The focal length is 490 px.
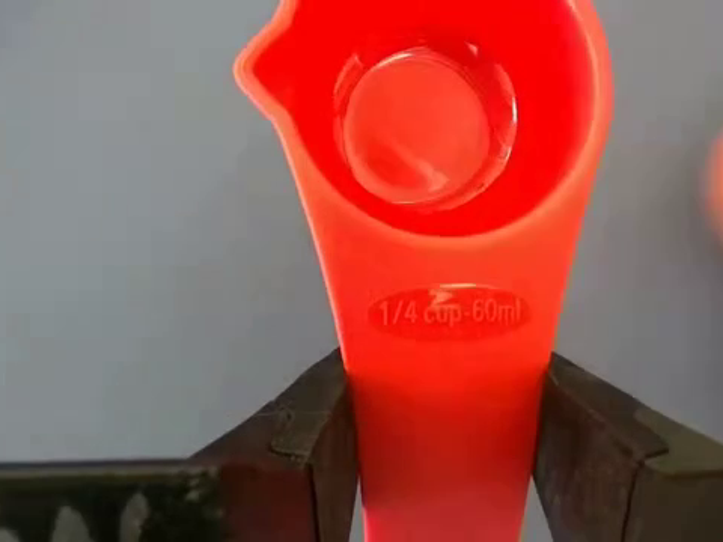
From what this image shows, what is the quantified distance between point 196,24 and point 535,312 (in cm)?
17.9

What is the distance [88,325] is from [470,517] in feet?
0.478

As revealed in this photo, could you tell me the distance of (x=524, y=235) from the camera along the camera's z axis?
72mm

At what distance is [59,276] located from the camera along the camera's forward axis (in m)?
0.179

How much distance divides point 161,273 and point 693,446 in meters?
0.168

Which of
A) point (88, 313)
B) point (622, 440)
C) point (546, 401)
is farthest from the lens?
point (88, 313)

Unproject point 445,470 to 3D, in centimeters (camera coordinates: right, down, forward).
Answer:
(1.6, 3.8, 9.1)

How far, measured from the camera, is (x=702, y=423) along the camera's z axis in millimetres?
175

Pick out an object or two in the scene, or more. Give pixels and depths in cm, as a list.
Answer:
- bowl [430,112]: 8.8 cm

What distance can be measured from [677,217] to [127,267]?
211 millimetres

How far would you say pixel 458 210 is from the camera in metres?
0.088

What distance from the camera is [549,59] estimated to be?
7.7 centimetres

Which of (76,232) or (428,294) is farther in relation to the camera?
(76,232)

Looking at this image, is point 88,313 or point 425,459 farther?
point 88,313

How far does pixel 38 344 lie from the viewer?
0.577 feet

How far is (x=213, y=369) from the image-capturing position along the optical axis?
0.176 meters

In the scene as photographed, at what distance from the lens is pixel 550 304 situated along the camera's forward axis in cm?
7.8

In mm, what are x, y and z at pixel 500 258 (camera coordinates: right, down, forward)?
(21, -2, 73)
